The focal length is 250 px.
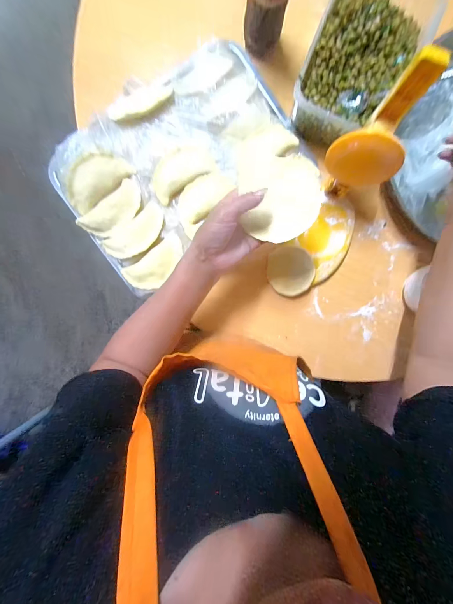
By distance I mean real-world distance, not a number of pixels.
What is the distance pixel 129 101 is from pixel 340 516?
22.94 inches

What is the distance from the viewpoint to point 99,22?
1.416 feet

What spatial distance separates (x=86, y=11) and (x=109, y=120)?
7.67 inches

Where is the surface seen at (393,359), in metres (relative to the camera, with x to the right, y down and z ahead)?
(0.320, 0.110, 0.487)

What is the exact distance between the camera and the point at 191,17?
0.471 metres

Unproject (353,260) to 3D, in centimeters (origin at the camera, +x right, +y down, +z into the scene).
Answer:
(23.6, -7.6, 47.2)

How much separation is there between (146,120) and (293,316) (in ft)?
1.348

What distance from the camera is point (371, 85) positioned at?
0.417 meters

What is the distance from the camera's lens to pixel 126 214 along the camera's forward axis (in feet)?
1.340

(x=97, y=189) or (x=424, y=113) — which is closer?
(x=97, y=189)

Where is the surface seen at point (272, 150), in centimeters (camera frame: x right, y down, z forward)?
(7.5, -24.8, 41.6)

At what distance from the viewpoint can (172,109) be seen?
15.96 inches

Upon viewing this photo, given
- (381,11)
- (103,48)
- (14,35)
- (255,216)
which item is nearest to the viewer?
(255,216)

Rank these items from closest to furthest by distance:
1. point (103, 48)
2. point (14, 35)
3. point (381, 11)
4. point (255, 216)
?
point (255, 216) → point (381, 11) → point (103, 48) → point (14, 35)

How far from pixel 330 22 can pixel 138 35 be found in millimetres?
329

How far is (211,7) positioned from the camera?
47.0 cm

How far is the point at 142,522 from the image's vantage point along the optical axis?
161mm

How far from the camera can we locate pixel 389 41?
1.270ft

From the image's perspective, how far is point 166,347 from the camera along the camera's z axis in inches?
14.13

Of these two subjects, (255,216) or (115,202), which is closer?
(255,216)

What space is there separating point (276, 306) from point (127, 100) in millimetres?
427

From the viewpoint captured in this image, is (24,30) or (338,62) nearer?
(338,62)

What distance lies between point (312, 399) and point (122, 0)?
2.309 ft
